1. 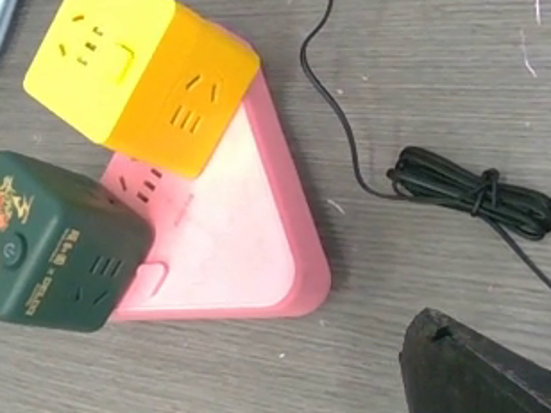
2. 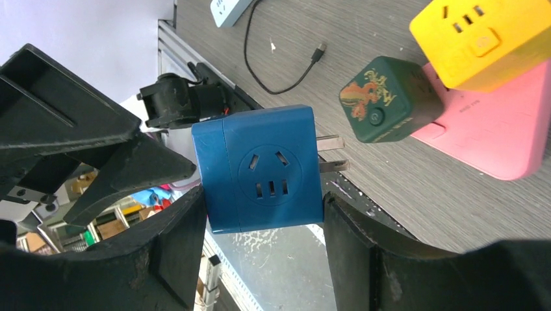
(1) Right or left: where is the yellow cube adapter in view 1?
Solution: Left.
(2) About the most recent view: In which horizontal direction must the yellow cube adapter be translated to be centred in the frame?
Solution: Left.
